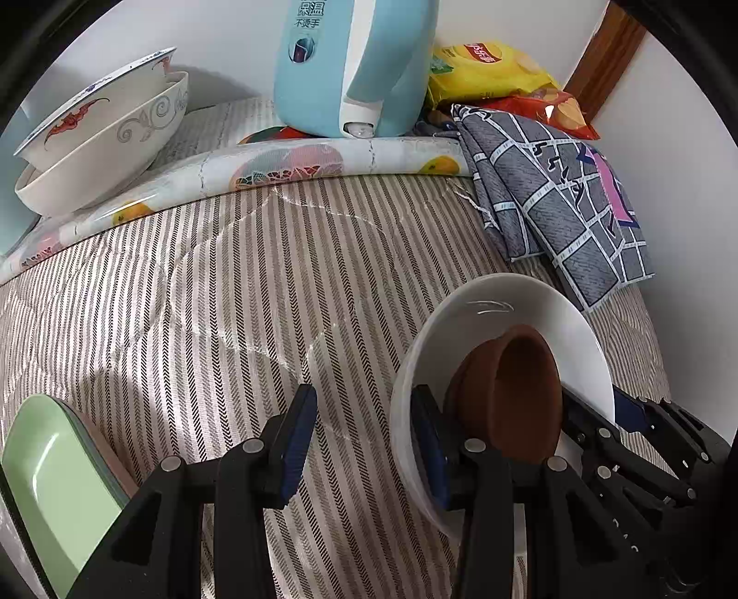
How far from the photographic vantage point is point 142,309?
0.136 meters

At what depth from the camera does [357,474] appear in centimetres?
12.8

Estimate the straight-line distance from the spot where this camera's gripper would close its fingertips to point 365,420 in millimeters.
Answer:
18

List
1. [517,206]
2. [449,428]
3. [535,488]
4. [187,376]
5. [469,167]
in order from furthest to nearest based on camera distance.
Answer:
[469,167], [517,206], [187,376], [449,428], [535,488]

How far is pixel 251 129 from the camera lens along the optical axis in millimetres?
213

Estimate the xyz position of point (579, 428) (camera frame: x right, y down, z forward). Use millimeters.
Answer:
(104, 52, 101)

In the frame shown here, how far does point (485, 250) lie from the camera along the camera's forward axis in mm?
198

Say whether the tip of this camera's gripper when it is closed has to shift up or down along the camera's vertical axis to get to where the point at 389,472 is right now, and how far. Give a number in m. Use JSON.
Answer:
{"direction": "down", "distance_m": 0.043}

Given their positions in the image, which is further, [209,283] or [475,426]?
[209,283]

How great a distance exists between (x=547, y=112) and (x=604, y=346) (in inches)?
10.16

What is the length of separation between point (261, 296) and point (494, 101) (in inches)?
12.61

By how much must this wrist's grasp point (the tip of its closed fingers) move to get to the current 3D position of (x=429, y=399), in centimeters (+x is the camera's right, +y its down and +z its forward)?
(2.4, -0.6, -3.1)

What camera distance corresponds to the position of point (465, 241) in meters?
0.197

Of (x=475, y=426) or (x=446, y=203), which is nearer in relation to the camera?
(x=475, y=426)

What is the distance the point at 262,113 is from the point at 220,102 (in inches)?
3.02

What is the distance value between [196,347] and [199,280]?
4.3 cm

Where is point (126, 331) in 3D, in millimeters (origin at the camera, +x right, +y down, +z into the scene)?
(-147, 7, 129)

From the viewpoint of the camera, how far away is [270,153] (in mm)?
165

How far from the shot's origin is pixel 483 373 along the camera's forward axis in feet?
0.311

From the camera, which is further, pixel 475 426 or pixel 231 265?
pixel 231 265

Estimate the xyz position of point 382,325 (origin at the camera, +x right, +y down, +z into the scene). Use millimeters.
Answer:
(10, 2, 160)

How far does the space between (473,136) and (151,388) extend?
0.275 meters

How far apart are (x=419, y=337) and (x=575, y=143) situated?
11.17 inches

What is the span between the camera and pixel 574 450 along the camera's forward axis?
0.107 meters

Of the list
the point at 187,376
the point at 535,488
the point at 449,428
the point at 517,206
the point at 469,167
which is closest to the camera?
the point at 535,488

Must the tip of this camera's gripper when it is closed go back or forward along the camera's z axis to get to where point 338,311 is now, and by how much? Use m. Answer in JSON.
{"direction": "forward", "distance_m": 0.028}

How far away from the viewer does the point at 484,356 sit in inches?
3.94
